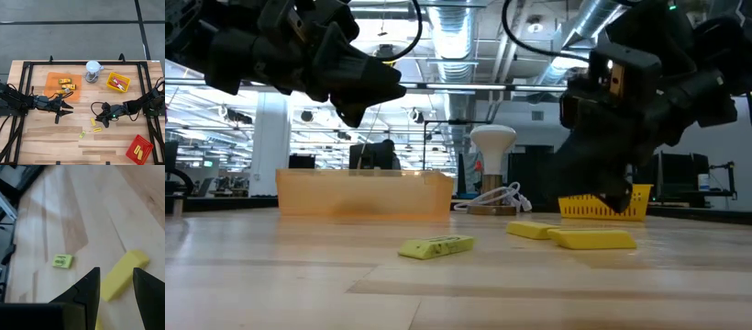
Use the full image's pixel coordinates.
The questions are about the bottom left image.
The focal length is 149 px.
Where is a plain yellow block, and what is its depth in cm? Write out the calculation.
Location: (122, 274)
Endpoints: (101, 298), (142, 251)
Size in pixels = sqrt((142 - 101)**2 + (298 - 251)**2) = 62 px
Actual size ~ 6.2 cm
Depth = focal length * actual size / size in pixels = 149 * 6.2 / 62 = 14.9 cm
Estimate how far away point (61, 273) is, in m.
0.221
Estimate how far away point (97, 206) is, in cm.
22.9
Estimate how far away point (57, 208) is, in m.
0.315
